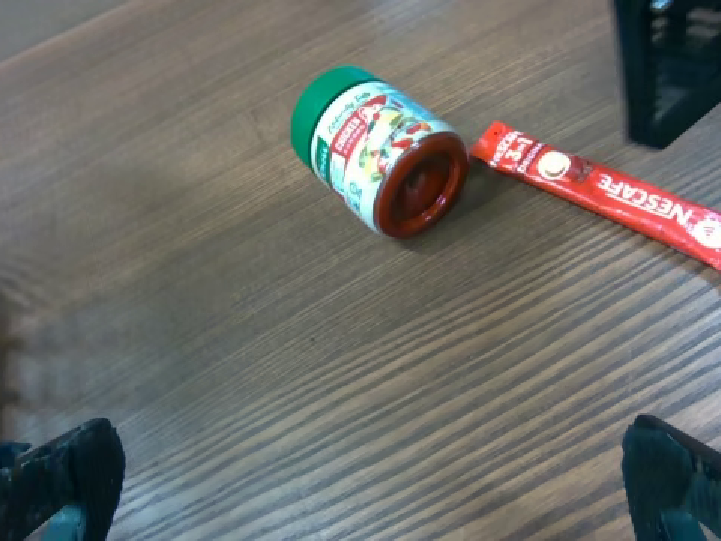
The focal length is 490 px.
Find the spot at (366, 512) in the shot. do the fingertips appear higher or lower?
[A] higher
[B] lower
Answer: A
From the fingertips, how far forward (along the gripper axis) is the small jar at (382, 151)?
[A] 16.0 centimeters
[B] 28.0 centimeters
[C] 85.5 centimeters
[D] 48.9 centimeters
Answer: A
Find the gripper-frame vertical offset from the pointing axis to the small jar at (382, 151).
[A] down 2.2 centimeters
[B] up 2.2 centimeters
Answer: B
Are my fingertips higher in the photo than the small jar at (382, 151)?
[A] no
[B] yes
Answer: A
